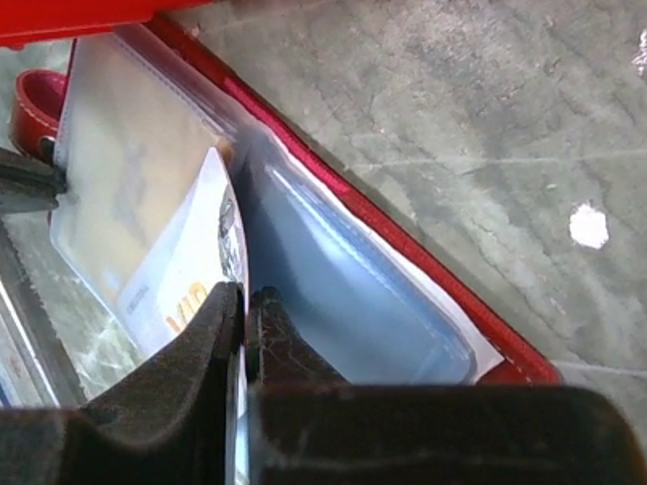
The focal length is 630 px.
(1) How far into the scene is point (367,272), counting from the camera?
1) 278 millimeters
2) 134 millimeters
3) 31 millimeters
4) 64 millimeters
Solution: 2
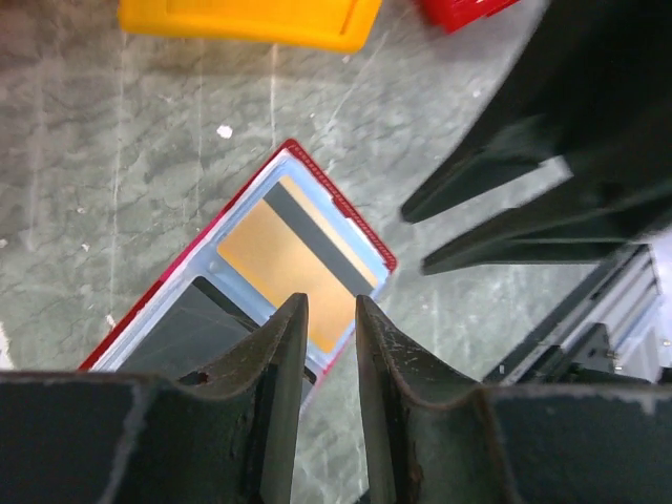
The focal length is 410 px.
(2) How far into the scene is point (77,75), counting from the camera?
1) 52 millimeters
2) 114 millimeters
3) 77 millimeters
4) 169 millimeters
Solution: 4
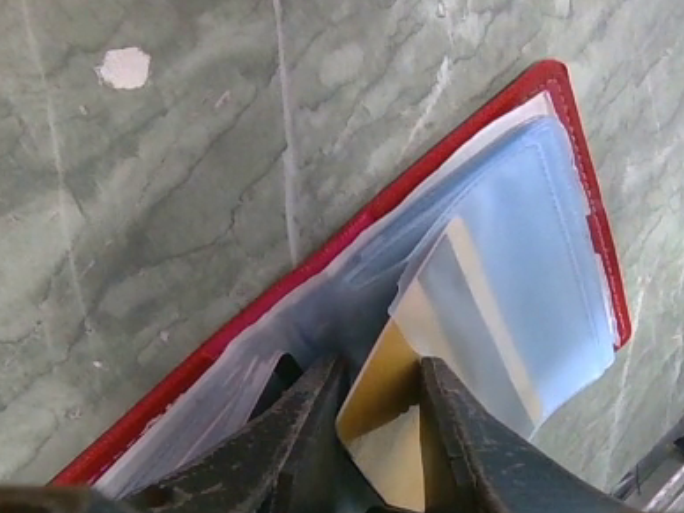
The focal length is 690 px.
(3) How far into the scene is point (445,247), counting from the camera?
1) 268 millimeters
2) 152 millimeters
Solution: 2
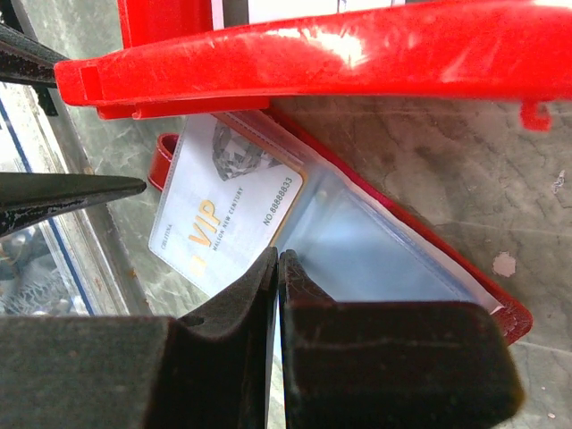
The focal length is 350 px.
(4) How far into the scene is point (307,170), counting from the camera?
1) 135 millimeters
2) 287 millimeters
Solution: 1
